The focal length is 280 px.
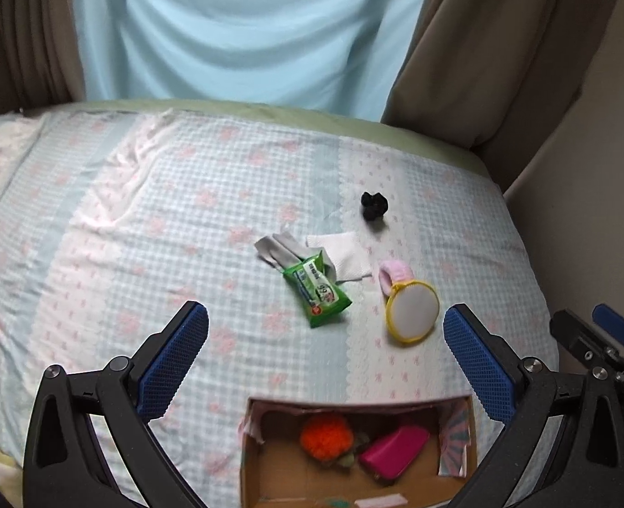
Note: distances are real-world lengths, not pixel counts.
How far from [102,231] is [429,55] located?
2.958 ft

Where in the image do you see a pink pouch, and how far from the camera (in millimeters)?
(394, 450), 326 millimeters

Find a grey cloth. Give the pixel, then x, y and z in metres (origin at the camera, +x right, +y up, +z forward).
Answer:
[277, 248], at (-0.061, 0.009, 0.500)

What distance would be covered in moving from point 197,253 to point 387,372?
1.277 ft

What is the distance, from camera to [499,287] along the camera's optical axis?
21.64 inches

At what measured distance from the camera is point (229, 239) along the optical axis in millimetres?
504

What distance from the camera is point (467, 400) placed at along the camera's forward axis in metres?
0.330

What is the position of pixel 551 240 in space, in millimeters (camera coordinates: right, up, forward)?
(772, 21, 668)

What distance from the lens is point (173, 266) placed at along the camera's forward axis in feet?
1.495

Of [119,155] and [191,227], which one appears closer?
[191,227]

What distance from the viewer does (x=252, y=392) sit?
1.270ft

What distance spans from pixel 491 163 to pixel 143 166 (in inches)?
42.66

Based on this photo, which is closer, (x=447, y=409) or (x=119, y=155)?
(x=447, y=409)

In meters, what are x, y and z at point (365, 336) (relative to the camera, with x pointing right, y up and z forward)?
(0.090, -0.142, 0.463)

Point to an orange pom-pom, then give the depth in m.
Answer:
(325, 438), 0.315 m

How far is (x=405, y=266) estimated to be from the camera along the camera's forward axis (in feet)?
1.609

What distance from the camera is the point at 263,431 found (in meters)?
0.350

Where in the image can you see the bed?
(98, 237)

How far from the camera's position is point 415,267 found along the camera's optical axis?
54.5cm

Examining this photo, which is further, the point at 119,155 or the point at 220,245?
the point at 119,155

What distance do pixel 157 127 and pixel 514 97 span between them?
1.053 metres
